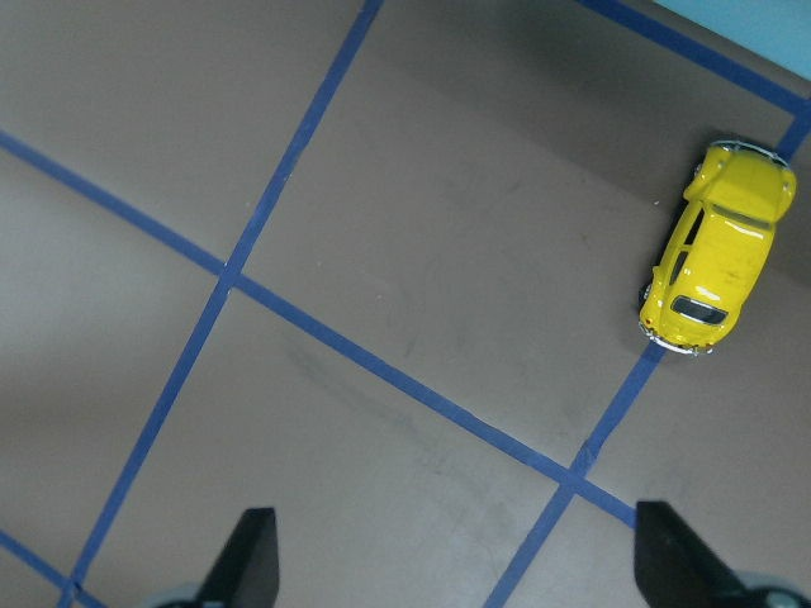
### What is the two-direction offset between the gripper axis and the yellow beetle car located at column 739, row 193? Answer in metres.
right: 0.154m and up: 0.102m

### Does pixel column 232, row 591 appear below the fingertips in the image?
yes

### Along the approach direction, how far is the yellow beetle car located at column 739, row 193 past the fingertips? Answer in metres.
0.144m

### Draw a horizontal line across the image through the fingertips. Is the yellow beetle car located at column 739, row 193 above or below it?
above

